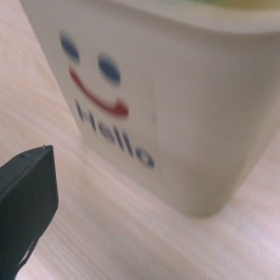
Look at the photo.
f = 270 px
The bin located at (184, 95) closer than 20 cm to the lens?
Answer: Yes.
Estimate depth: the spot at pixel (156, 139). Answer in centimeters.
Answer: 13.8 cm.
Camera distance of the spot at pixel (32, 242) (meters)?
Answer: 0.073 m.
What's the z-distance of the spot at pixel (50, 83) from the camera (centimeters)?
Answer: 28.4 cm.
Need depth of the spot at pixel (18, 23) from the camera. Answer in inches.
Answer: 14.6 in.
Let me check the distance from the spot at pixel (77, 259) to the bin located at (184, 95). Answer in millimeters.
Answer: 130 mm.
